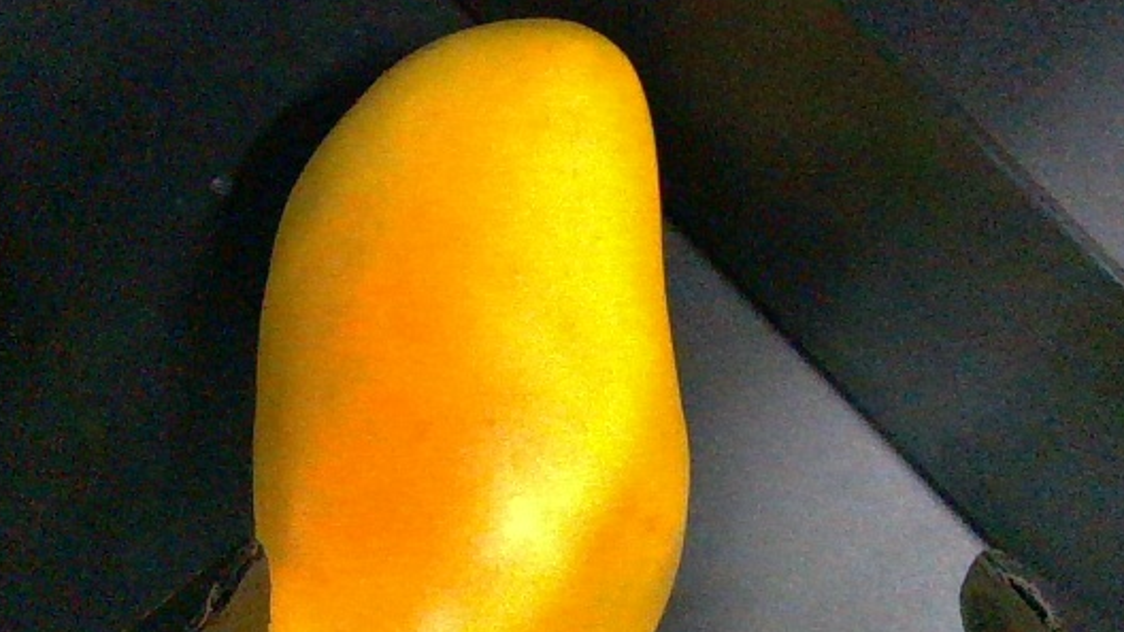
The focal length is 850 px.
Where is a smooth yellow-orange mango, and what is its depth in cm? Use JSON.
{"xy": [471, 420], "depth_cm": 10.3}
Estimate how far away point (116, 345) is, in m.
0.164
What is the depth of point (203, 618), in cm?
8.3
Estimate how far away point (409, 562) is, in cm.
10.3
